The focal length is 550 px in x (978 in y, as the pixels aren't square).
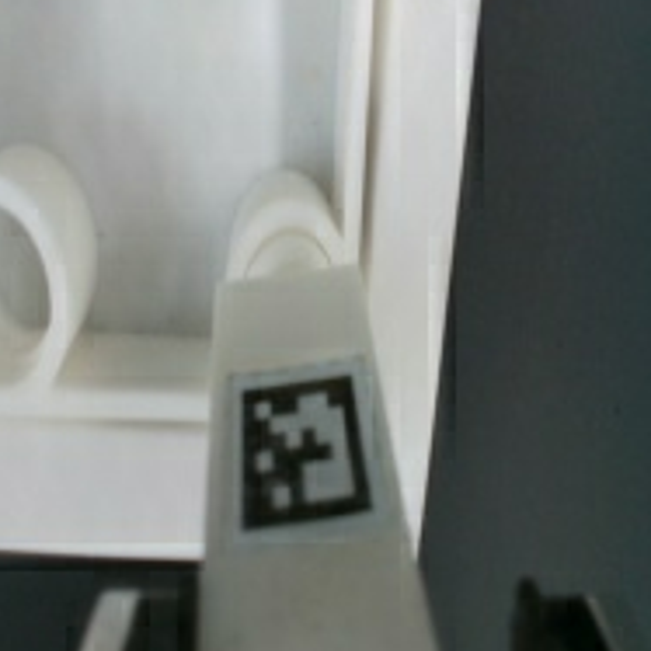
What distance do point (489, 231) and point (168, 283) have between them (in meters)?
0.095

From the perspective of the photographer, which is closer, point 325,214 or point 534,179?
point 325,214

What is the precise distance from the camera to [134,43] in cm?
14.4

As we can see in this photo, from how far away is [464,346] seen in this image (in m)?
0.174

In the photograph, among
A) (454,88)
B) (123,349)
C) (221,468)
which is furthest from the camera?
(123,349)

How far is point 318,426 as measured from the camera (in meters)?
0.094

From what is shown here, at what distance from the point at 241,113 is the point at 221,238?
0.021 metres

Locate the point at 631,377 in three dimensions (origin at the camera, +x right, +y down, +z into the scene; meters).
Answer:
(0.102, 0.010, 0.184)

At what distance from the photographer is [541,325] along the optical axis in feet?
0.578

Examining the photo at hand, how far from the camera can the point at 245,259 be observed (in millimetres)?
131

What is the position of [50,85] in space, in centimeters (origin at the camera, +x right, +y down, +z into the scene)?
(-7.1, -3.5, 14.3)

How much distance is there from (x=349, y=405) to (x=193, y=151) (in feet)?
0.251

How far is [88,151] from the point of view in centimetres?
14.7

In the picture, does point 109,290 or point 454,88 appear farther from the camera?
point 109,290

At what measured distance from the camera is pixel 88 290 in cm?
14.7

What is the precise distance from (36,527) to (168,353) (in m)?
0.040

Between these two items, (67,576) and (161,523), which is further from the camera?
(67,576)

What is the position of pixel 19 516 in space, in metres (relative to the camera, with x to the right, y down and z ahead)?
(-0.075, 0.027, 0.135)

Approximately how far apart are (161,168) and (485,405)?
0.108m

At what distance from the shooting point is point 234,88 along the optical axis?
0.149 metres

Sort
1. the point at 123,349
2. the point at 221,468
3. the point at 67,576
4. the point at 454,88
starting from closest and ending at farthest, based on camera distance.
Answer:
the point at 221,468 → the point at 454,88 → the point at 123,349 → the point at 67,576

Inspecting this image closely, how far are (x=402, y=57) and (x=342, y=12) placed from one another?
28 millimetres

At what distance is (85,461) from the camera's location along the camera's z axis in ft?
0.443
